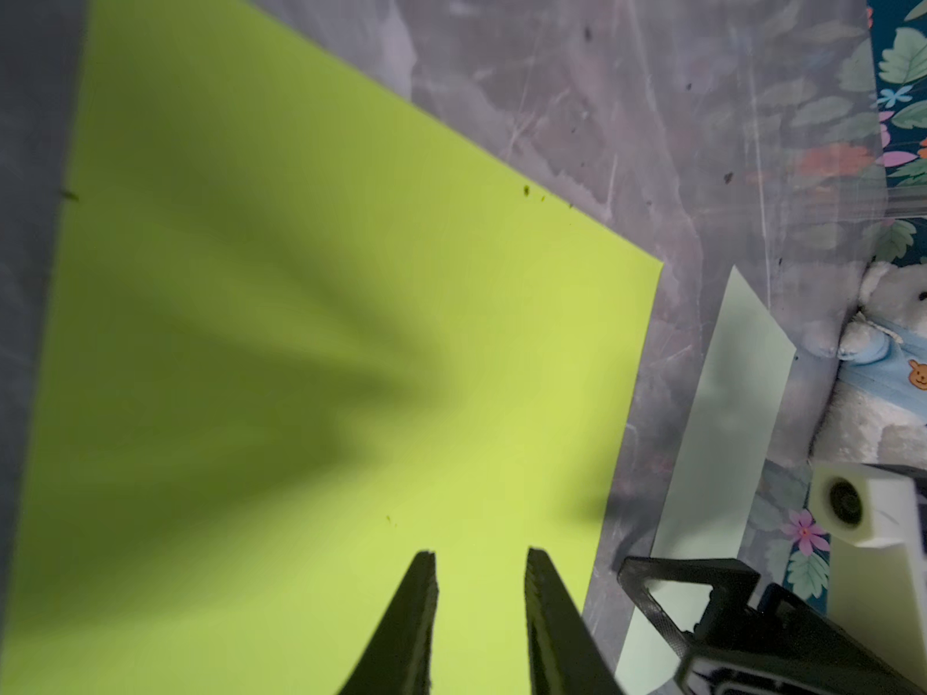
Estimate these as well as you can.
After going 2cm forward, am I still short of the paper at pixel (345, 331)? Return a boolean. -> true
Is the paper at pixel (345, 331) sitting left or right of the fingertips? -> left
